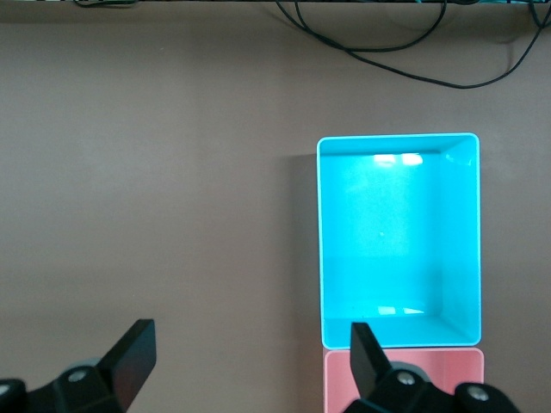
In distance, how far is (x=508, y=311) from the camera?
0.595 m

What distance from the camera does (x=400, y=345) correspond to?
49.7cm

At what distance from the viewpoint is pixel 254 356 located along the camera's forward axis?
23.79 inches

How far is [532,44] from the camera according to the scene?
581mm

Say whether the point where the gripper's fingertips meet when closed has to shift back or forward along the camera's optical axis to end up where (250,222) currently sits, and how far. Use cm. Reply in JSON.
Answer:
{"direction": "forward", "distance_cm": 43.3}

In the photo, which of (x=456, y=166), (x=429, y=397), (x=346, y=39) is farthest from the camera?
(x=346, y=39)

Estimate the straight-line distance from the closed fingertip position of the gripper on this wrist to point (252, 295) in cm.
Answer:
45.0

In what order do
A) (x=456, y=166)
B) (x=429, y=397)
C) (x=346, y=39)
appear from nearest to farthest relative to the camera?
(x=429, y=397)
(x=456, y=166)
(x=346, y=39)

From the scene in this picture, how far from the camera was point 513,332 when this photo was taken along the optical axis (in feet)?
1.954

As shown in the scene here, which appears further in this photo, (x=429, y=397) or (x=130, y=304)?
(x=130, y=304)

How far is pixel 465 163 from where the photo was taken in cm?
51.8

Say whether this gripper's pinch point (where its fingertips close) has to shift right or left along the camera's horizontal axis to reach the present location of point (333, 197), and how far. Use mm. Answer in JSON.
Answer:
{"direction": "right", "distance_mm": 110}

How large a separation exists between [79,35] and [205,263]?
46.7cm

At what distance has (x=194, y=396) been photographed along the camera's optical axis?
0.607 meters

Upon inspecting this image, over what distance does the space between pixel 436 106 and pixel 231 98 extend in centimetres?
36.4

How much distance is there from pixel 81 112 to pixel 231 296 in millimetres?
428

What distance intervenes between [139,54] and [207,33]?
0.424ft

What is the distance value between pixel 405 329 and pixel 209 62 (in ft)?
1.867

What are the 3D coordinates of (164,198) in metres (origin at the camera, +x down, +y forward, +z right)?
(-0.017, 0.598, -0.203)

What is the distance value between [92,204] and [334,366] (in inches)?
20.77

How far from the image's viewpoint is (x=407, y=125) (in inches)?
23.17

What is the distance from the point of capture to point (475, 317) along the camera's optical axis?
504 millimetres

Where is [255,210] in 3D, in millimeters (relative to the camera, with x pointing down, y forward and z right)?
(4, 596, -40)

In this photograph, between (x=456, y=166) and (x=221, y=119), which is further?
(x=221, y=119)

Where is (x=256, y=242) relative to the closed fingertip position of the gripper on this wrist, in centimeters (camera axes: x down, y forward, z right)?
(0.2, 43.4, -2.6)

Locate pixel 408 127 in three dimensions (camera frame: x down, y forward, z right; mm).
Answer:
(-142, 589, 232)
